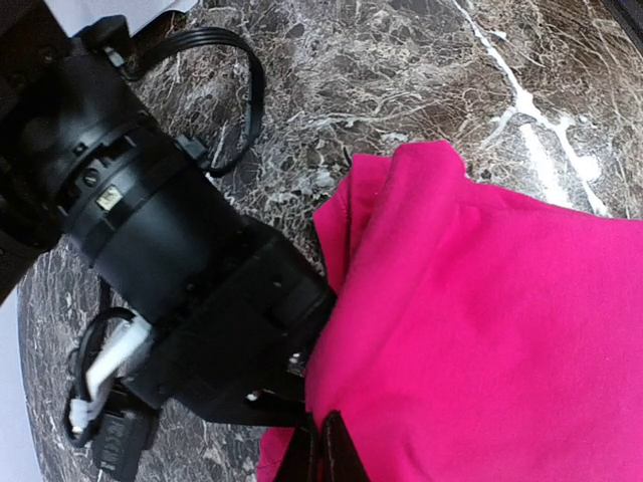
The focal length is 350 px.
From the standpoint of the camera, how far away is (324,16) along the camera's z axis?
23.1cm

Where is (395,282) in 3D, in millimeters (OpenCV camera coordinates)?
(28, 14, 114)

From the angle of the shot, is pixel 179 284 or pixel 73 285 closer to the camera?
pixel 179 284

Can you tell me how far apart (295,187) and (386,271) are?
0.369ft

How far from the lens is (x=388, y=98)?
0.198 meters

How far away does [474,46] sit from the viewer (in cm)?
18.2

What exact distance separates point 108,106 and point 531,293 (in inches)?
6.89

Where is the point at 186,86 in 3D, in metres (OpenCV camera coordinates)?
(-0.113, -0.139, 0.273)

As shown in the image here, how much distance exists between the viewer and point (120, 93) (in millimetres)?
99

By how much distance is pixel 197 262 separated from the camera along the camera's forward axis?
10.3 cm

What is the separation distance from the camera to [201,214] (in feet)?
0.350

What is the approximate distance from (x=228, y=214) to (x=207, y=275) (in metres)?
0.024

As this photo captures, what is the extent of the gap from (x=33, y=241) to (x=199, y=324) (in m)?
0.080

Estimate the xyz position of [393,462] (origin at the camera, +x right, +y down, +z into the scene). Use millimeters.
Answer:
(34, 93, 122)

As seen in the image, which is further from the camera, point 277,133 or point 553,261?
point 277,133

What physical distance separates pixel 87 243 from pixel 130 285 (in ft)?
0.067

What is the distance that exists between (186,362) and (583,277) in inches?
6.06

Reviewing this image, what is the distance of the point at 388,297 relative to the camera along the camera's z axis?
0.112m

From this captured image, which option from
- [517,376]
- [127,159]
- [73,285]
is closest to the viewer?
[127,159]

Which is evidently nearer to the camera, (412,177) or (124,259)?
(124,259)

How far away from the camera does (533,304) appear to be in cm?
12.2

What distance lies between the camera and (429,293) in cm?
14.0

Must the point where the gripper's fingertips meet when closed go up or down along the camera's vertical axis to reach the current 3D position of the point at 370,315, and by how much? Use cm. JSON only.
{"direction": "up", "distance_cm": 3.0}

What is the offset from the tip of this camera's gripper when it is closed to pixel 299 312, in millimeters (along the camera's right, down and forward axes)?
(-6, -34, 5)

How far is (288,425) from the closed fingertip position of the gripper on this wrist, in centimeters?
4.2

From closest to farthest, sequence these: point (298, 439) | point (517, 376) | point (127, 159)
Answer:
point (298, 439), point (127, 159), point (517, 376)

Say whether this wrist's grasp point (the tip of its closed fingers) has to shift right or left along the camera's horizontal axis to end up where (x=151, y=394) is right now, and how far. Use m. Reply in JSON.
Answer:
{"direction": "left", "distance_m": 0.048}
